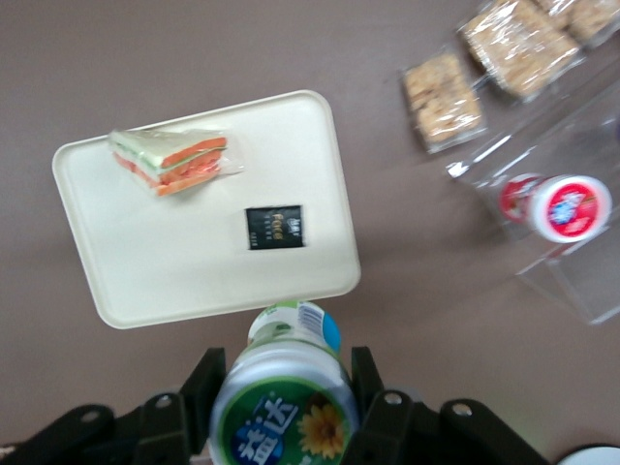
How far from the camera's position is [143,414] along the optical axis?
100 mm

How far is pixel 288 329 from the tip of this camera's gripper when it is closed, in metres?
0.014

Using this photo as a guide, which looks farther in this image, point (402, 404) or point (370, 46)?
point (370, 46)

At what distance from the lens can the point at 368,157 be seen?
47.2cm

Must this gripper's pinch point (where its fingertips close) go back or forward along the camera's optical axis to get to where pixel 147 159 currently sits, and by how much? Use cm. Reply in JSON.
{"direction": "forward", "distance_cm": 23.9}

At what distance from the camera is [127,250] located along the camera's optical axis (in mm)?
521

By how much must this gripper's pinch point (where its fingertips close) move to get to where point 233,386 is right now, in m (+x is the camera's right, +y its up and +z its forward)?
(-0.018, 0.001, -0.029)

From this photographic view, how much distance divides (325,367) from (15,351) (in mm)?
651

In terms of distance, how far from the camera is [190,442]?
0.108m

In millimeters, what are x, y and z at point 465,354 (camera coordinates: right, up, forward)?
(208, -167, 512)

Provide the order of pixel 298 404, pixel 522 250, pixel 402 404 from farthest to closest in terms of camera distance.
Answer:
pixel 522 250 > pixel 298 404 > pixel 402 404

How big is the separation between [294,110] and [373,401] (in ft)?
1.361

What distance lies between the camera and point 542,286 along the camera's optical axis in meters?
0.484

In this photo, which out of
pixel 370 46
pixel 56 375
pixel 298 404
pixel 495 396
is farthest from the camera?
pixel 56 375

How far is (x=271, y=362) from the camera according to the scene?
12.8 centimetres

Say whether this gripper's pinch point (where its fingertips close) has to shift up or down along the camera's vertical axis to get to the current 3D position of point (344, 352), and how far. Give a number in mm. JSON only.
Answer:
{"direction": "down", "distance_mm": 115}

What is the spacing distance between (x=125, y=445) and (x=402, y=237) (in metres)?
0.438

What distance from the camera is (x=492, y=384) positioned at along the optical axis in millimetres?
517

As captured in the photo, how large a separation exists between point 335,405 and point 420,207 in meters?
0.387

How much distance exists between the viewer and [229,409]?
12.5 cm

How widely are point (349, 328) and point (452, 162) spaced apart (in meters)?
0.259

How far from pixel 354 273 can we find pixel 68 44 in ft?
1.553

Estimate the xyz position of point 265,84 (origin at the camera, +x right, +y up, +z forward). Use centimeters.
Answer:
(-6.0, 18.5, 46.4)

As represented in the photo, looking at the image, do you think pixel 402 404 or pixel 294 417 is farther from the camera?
pixel 294 417

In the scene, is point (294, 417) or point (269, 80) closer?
point (294, 417)

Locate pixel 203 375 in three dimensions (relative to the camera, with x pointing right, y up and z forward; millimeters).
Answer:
(-37, -48, 124)

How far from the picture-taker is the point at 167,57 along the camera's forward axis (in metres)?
0.467
